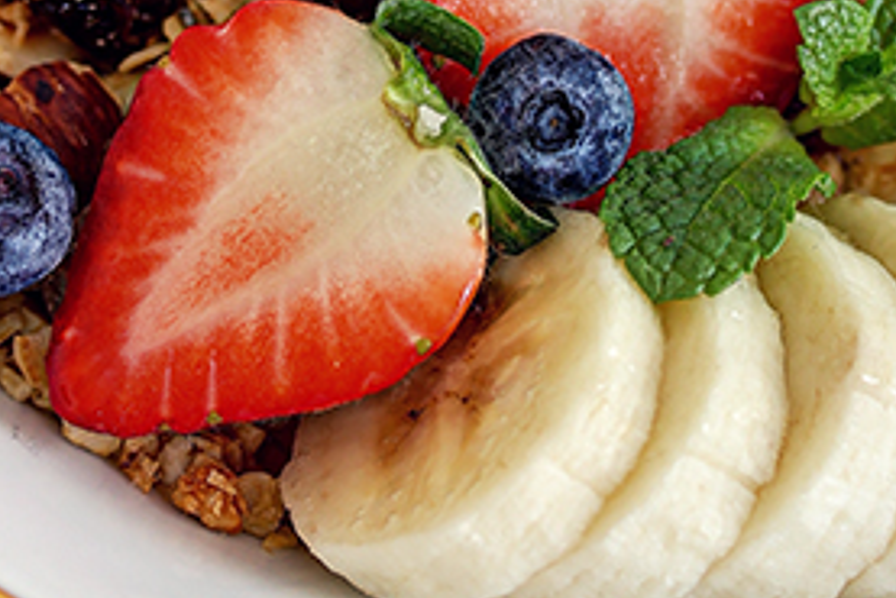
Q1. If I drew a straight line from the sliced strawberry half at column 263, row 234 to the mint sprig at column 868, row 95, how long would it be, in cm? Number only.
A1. 4.7

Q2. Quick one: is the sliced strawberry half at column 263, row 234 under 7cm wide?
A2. Yes

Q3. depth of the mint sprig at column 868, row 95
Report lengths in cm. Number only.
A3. 24.2

